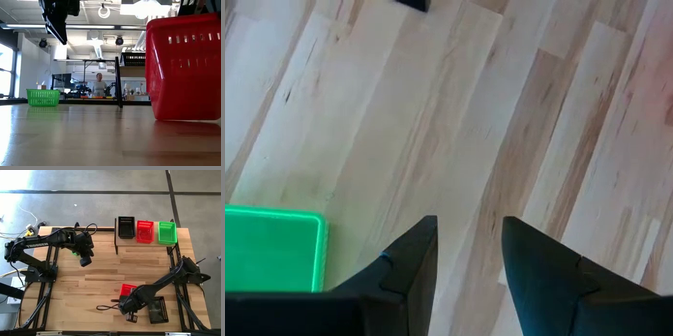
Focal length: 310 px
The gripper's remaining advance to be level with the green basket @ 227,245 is 15.8cm.
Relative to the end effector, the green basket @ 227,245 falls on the left.
